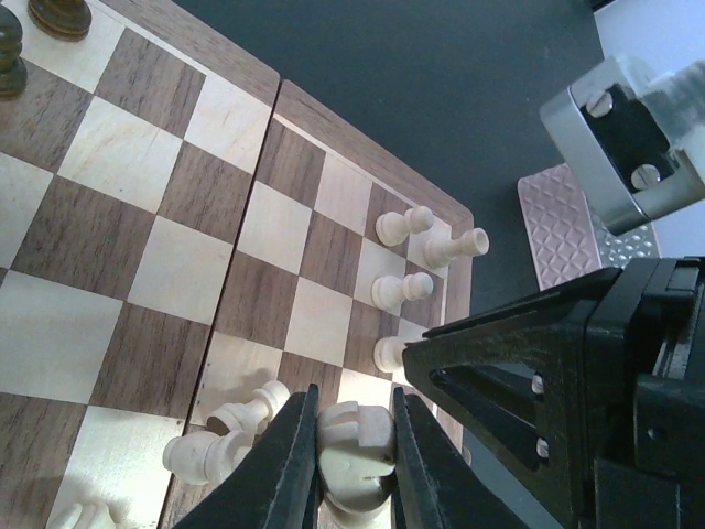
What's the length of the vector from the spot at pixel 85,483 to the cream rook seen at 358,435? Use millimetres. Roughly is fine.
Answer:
92 mm
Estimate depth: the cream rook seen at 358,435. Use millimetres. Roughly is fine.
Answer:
70 mm
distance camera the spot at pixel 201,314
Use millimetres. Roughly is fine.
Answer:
146 mm
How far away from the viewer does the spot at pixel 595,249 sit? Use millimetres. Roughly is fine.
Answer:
322 mm
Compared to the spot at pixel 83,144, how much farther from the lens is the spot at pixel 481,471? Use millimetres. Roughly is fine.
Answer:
130 mm
